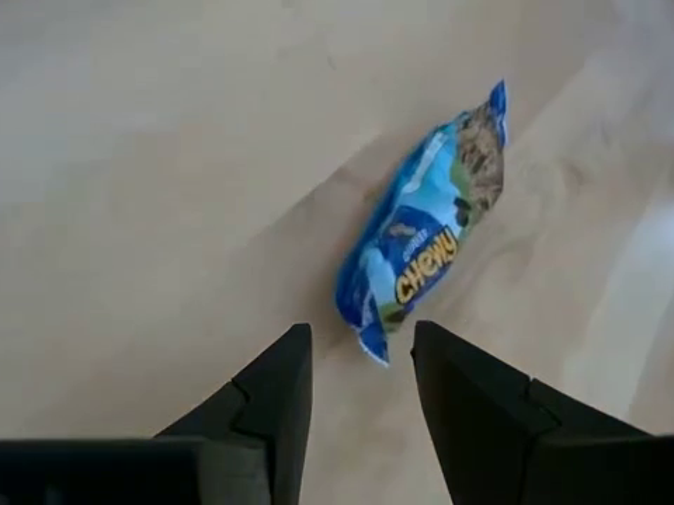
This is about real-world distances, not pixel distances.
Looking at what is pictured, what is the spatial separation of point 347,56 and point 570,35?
0.674 feet

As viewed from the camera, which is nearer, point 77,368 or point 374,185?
point 77,368

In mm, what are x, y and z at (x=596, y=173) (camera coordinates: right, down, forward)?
(164, -50, 294)

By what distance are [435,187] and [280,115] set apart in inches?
2.77

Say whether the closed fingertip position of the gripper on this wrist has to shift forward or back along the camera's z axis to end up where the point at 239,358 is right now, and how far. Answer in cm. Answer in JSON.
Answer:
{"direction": "forward", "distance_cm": 4.3}

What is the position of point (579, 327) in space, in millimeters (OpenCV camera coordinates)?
(128, 40, 245)

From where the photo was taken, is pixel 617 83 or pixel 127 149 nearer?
pixel 127 149

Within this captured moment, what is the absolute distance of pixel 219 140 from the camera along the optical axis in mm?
171

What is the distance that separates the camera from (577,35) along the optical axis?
33.2 cm

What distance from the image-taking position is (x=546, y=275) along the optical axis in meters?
0.243

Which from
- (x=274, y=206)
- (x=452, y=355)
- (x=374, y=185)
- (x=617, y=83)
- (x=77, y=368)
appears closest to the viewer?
(x=452, y=355)

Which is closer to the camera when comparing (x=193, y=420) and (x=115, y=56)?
(x=193, y=420)

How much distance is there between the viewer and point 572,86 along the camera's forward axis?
12.12 inches

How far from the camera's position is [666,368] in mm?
276

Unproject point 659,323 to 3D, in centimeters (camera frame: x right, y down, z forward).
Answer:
(19.8, 4.4, 28.5)

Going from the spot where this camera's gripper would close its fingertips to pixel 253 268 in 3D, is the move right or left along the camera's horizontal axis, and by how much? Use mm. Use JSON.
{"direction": "left", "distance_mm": 36}

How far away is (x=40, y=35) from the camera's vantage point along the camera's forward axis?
14.8 cm

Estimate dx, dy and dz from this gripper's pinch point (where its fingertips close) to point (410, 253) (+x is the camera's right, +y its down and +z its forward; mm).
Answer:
(20, -20, 51)

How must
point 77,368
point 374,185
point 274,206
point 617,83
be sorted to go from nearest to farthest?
point 77,368
point 274,206
point 374,185
point 617,83

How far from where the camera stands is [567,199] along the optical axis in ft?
0.889

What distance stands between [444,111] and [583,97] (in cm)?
13.6

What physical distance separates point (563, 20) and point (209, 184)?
29.8 cm

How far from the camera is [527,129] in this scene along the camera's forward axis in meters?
0.269

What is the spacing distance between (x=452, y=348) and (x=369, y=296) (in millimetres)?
65

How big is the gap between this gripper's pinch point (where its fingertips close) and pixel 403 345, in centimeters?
8.2

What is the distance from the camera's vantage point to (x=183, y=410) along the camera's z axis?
13.9cm

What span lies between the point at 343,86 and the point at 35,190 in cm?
13.3
